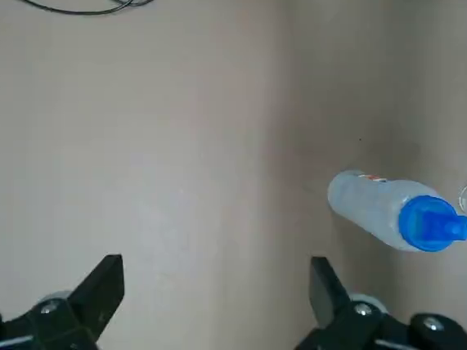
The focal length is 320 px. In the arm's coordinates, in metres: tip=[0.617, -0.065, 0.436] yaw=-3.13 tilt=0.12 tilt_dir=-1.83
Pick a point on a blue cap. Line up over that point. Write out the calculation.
Blue cap: at (431, 225)
Spot straight below the gripper: (227, 183)
Gap right in the picture ≈ 0.226 m
Gap up in the picture ≈ -0.026 m
Picture right, in the arm's axes = (cos(yaw), sin(yaw)) = (cos(-3.13), sin(-3.13)) = (-1.000, -0.012)
Picture up, in the arm's axes = (-sin(yaw), cos(yaw)) = (0.012, -1.000)
Move = gap right × picture right + gap up × picture up = 0.226 × (-1.000, -0.012) + (-0.026) × (0.012, -1.000) = (-0.226, 0.023) m
New position = tip + move = (0.617, -0.065) + (-0.226, 0.023) = (0.391, -0.042) m
Distance to move = √((-0.226)² + 0.023²) = 0.227 m
Lined up before moving (within 0.02 m)? 0.227 ≥ 0.02, so no
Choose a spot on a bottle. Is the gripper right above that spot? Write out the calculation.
Bottle: at (401, 211)
Spot straight below the gripper: (227, 183)
Gap right in the picture ≈ 0.207 m
Gap up in the picture ≈ -0.014 m
Picture right, in the arm's axes = (cos(yaw), sin(yaw)) = (cos(-3.13), sin(-3.13)) = (-1.000, -0.012)
Picture up, in the arm's axes = (-sin(yaw), cos(yaw)) = (0.012, -1.000)
Move = gap right × picture right + gap up × picture up = 0.207 × (-1.000, -0.012) + (-0.014) × (0.012, -1.000) = (-0.207, 0.012) m
New position = tip + move = (0.617, -0.065) + (-0.207, 0.012) = (0.410, -0.053) m
Distance to move = √((-0.207)² + 0.012²) = 0.207 m
Lined up (within 0.02 m)? 0.207 ≥ 0.02, so no
